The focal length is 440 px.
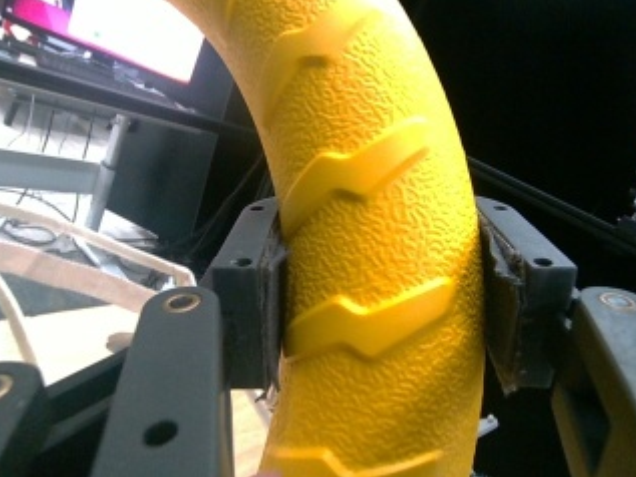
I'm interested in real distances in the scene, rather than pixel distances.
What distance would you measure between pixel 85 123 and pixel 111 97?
124.4 cm

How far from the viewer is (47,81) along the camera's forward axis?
1.02 m

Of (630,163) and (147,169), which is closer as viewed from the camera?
(630,163)

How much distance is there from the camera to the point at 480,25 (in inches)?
47.37

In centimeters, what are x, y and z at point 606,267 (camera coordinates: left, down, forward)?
(-73.0, 7.4, 104.7)

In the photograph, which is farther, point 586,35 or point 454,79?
point 454,79

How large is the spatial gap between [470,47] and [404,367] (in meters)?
1.35

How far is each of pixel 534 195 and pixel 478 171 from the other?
170 millimetres

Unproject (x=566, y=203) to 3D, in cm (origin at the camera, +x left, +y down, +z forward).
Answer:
(-65.0, -9.2, 109.2)

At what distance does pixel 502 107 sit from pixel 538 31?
209mm

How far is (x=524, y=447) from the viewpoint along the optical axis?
3.662ft

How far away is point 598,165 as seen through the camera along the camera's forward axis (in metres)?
1.05

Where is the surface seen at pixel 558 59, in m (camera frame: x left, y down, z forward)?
(-0.627, -0.468, 1.087)

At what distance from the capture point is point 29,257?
372mm

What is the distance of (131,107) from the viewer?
3.833ft

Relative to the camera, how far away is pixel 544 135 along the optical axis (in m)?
1.12

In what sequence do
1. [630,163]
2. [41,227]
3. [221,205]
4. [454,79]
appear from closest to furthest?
[41,227], [630,163], [454,79], [221,205]

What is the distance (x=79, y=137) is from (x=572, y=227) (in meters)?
2.12

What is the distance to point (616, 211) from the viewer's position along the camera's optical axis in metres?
1.03

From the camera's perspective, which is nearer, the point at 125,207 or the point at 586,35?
the point at 586,35

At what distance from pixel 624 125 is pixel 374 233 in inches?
47.94

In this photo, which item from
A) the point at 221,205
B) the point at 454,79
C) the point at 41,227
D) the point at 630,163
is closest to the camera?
the point at 41,227

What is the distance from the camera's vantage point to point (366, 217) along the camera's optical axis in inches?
3.20
